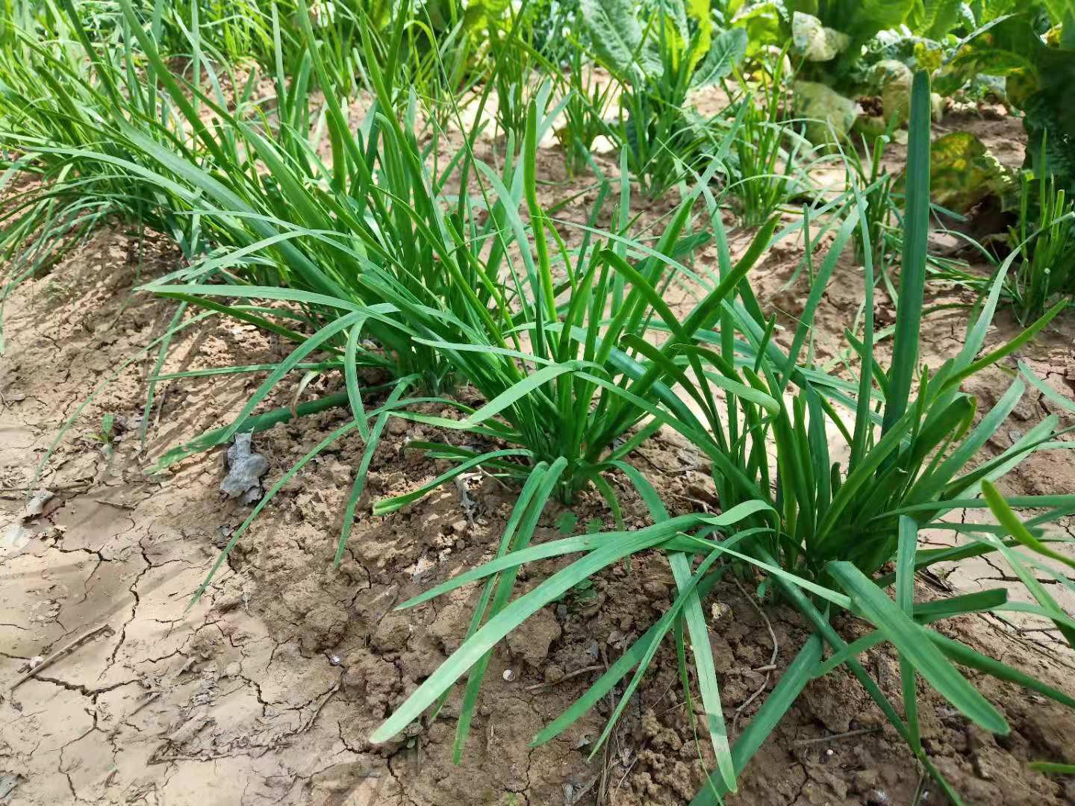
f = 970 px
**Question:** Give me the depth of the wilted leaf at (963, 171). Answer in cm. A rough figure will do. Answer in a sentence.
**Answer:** The distance from the camera to the wilted leaf at (963, 171) is 94 centimetres.

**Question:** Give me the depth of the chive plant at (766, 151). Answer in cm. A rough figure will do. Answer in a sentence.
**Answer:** The distance from the camera to the chive plant at (766, 151) is 94 centimetres.

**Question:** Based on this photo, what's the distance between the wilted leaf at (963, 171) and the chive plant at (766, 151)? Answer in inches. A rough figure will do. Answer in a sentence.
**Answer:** Taking depth into account, the wilted leaf at (963, 171) and the chive plant at (766, 151) are 8 inches apart.

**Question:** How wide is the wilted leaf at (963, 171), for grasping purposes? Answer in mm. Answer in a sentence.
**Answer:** Measured across, the wilted leaf at (963, 171) comes to 76 millimetres.

